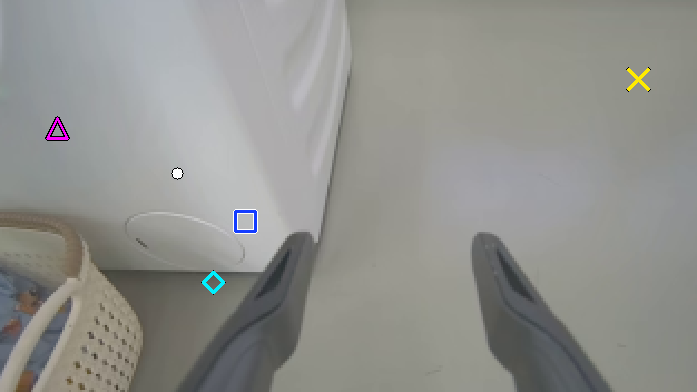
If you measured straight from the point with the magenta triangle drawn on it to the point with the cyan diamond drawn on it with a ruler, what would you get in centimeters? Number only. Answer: 22.2
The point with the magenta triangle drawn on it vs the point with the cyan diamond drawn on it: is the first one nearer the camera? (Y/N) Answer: Y
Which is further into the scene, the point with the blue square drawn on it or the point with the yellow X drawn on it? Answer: point with the yellow X drawn on it
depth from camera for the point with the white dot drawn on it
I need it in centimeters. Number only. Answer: 29.4
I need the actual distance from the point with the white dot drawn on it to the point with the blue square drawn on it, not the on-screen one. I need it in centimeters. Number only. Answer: 6.7
